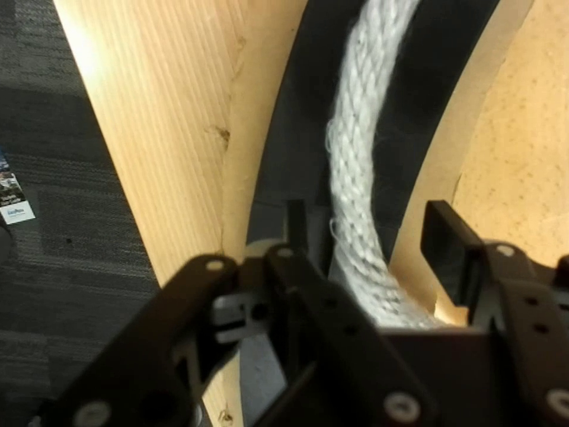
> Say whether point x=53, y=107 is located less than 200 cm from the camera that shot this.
Yep.
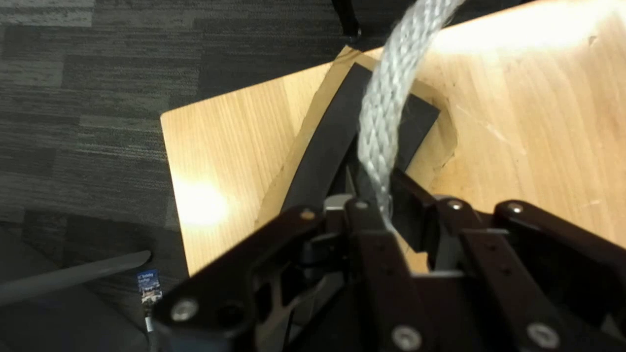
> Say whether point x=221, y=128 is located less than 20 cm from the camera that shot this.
Nope.
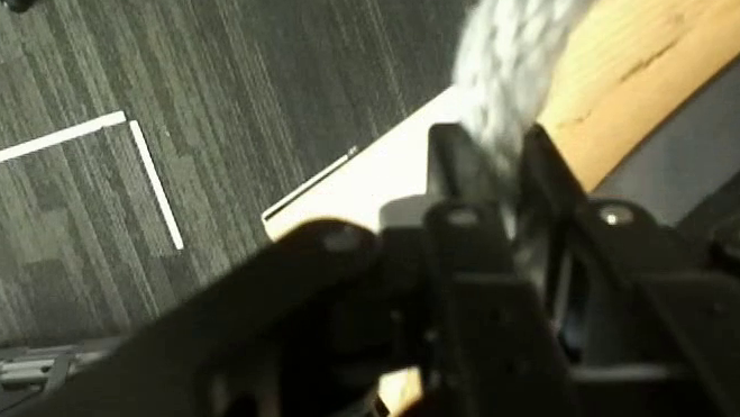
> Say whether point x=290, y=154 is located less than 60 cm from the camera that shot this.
Nope.
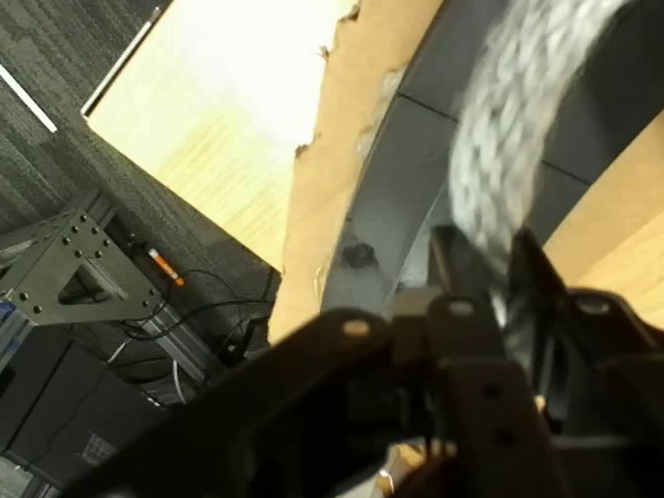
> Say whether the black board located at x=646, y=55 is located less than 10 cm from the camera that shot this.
Nope.
